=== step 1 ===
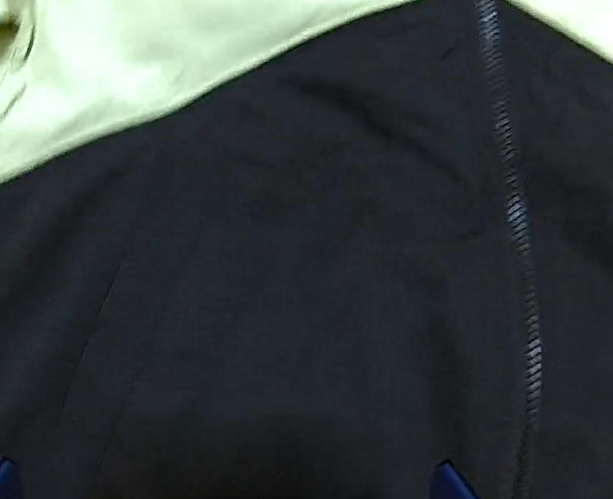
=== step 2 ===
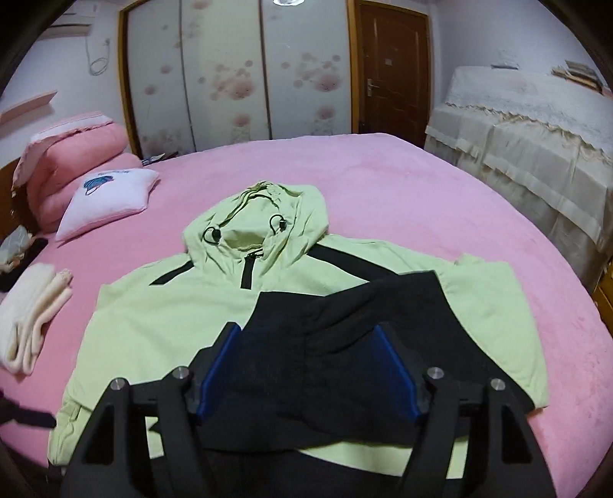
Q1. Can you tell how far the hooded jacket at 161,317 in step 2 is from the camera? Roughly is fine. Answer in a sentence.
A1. That's 25cm.

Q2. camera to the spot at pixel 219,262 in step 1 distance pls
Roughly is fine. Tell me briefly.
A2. Depth: 22cm.

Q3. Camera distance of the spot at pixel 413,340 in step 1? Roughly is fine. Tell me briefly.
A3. Somewhere near 21cm.

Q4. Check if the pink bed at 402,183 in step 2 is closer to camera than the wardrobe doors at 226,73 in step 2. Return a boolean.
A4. true

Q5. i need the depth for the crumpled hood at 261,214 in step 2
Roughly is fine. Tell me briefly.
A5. 42cm, roughly.

